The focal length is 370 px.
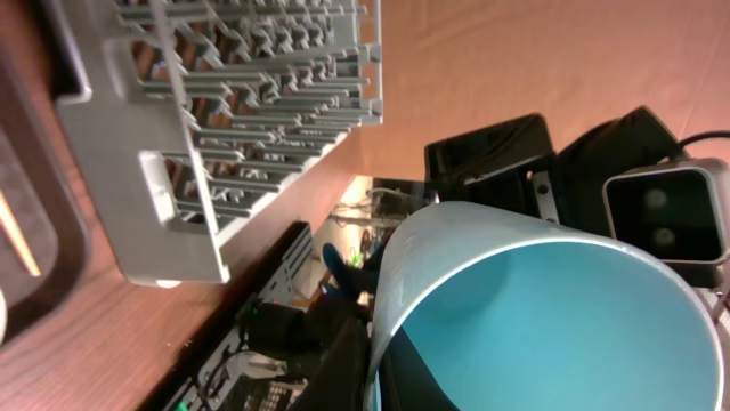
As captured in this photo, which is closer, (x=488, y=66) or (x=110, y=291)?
(x=110, y=291)

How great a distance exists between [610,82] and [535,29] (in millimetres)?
174

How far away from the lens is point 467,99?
0.784 meters

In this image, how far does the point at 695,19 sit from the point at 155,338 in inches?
35.60

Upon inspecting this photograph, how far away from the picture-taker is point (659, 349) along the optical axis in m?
0.086

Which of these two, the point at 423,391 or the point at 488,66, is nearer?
the point at 423,391

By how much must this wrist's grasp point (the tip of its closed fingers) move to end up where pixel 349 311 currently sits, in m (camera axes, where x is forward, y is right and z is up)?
(0.326, -0.020, -0.086)

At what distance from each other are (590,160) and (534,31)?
58.9 centimetres

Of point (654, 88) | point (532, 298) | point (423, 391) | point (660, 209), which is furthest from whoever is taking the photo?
point (654, 88)

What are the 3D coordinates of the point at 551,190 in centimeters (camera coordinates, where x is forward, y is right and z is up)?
(19.8, 9.8, 0.9)

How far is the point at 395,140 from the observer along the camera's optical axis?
87.5 centimetres

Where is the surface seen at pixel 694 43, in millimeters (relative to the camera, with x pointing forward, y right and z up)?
(627, 556, 277)

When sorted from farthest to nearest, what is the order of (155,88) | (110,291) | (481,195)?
(110,291)
(155,88)
(481,195)

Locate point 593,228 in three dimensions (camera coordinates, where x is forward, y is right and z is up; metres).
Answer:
(0.192, 0.118, -0.012)

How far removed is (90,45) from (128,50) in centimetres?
2.1

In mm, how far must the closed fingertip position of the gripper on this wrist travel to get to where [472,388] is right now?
54

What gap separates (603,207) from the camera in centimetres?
18.6

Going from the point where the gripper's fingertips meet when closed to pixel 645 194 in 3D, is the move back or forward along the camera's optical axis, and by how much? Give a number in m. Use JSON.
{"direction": "forward", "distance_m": 0.073}

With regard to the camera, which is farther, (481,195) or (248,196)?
(248,196)

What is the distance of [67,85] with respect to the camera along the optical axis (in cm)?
24.9

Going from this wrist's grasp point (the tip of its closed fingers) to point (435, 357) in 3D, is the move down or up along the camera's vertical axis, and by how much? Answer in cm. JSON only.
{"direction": "down", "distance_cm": 2.2}

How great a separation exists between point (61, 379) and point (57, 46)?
0.771 ft

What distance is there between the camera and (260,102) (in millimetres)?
456

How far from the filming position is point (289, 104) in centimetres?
46.3

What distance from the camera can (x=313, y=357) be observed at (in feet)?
1.360

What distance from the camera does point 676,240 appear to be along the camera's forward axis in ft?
0.535

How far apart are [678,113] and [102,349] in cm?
92.3
